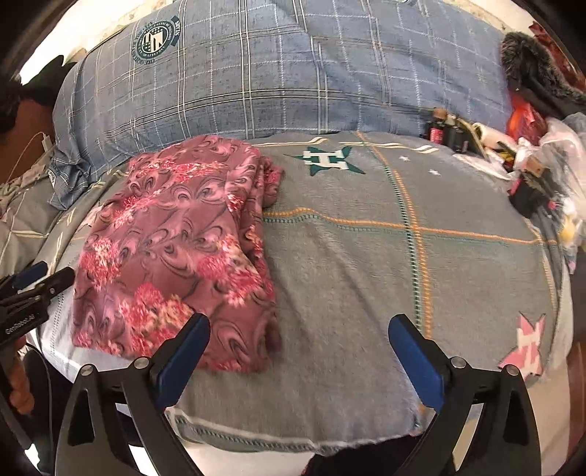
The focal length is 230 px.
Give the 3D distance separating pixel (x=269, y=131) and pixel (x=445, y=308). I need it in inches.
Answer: Approximately 15.7 in.
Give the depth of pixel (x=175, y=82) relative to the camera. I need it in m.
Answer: Approximately 0.326 m.
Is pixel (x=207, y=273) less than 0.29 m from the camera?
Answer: Yes.
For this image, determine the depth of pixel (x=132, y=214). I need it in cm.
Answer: Approximately 17.0 cm.
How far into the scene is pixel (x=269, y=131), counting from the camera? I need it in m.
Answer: Approximately 0.385 m.
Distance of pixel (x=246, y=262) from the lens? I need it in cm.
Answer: Approximately 14.4 cm.
